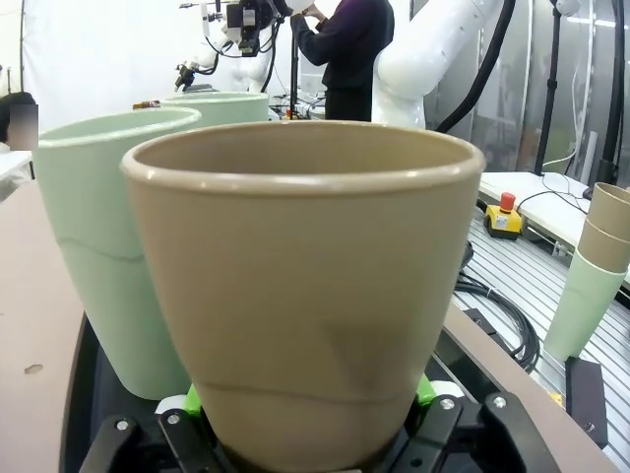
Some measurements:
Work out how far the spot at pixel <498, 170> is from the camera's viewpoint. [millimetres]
2913mm
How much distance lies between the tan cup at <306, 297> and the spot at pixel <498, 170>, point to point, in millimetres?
3383mm
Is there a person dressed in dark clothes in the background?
yes
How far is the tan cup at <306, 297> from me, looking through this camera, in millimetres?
57mm
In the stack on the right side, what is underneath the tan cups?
a pale green cup
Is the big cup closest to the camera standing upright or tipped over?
upright
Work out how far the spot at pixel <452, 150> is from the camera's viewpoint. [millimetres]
82mm
